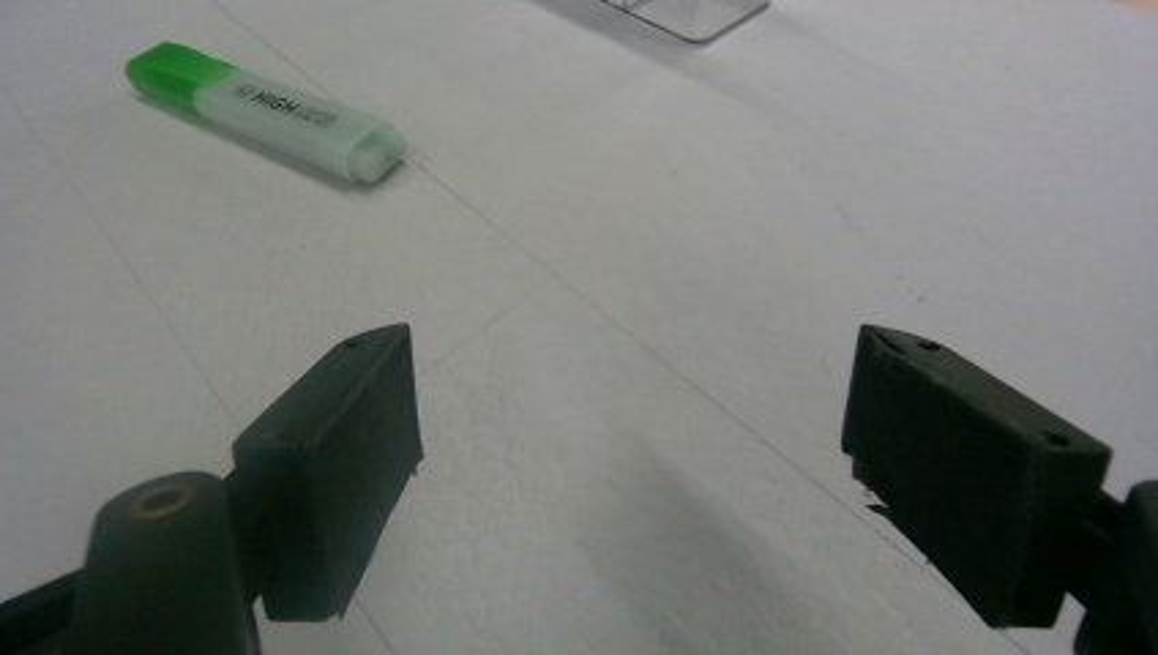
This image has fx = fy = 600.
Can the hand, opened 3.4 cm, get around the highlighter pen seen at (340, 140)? yes
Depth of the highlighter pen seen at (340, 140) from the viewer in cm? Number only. 19.4
